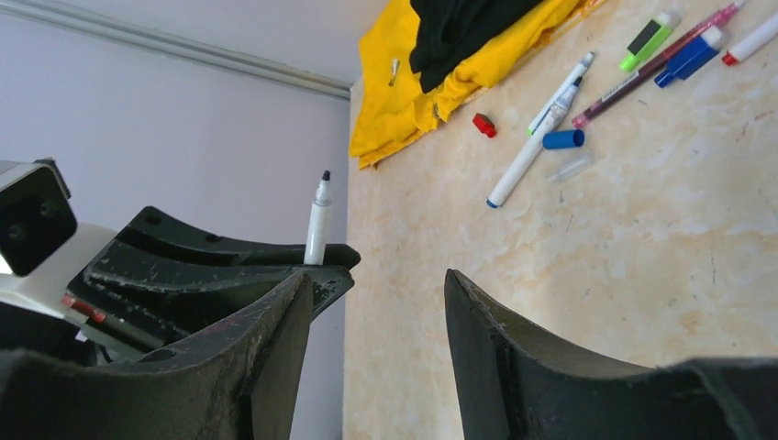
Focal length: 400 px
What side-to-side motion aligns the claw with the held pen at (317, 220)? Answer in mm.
29 millimeters to the left.
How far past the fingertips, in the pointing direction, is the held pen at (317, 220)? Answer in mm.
39 millimeters.
